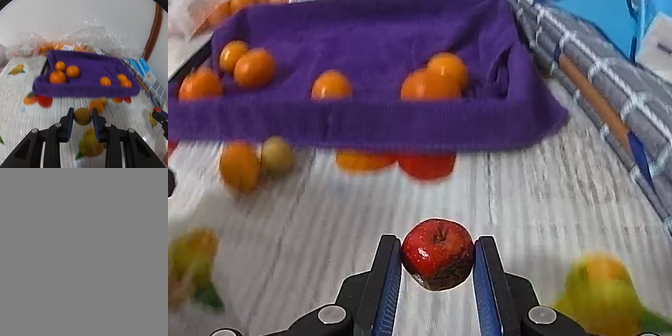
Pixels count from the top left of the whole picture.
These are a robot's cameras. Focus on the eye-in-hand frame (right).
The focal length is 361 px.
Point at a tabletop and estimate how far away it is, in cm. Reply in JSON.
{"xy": [575, 202], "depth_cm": 20.9}
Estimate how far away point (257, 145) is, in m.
0.253
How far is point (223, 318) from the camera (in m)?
0.156
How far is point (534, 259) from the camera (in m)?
0.183
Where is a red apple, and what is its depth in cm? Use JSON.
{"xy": [437, 255], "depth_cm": 10.4}
